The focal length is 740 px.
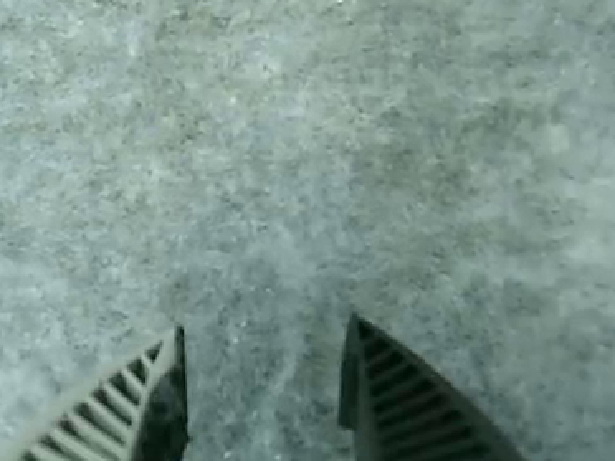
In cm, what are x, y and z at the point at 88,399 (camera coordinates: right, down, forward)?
(-3.0, 2.3, 10.2)

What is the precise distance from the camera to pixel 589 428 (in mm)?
147

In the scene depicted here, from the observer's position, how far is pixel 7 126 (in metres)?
0.169

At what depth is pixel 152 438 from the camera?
10.0cm

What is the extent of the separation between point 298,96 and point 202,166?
0.027 metres

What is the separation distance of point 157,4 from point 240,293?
74 millimetres

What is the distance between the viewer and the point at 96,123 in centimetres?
16.9

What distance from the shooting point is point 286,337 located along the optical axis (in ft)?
0.504

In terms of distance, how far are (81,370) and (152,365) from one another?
50 millimetres

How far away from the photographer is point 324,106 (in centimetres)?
16.8

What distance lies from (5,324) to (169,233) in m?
0.040

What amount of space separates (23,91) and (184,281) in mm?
61

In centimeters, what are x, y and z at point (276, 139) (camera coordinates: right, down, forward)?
(-0.7, -2.0, 16.6)

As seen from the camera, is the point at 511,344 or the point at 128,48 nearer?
the point at 511,344

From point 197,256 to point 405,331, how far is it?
0.152ft

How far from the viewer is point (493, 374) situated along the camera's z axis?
5.92 inches

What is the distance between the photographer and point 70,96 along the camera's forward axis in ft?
0.560

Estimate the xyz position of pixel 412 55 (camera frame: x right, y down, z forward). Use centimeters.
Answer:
(2.4, -4.0, 17.0)

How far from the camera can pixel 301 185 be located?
0.534 ft
